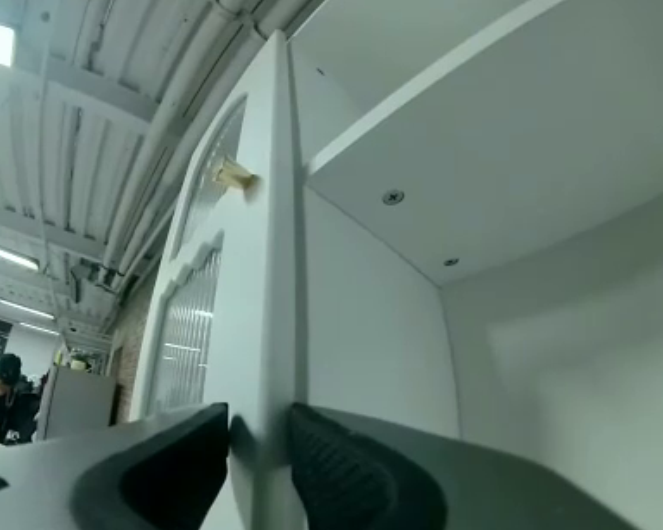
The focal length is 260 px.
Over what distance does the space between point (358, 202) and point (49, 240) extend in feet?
10.350

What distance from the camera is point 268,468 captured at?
8.5 centimetres

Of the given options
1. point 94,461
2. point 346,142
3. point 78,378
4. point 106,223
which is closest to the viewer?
point 94,461

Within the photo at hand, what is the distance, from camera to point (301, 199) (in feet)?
0.498

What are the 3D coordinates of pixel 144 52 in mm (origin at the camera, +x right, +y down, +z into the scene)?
(-832, -1086, 869)

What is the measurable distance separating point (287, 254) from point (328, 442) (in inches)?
3.29

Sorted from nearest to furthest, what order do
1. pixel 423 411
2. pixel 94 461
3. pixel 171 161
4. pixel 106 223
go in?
1. pixel 94 461
2. pixel 423 411
3. pixel 171 161
4. pixel 106 223

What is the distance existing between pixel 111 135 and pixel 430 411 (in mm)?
1991

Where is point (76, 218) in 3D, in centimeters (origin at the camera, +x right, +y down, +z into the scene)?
(-236.1, -50.4, 171.6)

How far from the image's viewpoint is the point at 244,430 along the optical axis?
9.1 cm

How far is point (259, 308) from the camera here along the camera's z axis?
0.365 ft

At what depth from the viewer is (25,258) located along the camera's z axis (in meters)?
1.501

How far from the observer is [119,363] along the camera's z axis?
6.034 ft

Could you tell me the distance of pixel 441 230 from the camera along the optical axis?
0.218 meters

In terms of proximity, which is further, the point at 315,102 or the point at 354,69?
the point at 354,69

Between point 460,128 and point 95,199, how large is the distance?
2.521 meters

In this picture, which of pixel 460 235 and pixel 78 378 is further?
pixel 78 378

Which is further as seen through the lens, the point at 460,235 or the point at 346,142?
the point at 460,235

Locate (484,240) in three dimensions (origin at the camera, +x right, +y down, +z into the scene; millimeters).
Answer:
(140, -23, 235)

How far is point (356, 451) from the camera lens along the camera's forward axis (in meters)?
0.064

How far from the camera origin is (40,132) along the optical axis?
94.6cm

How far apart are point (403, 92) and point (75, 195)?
8.528 ft

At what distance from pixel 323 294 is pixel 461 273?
0.211 meters
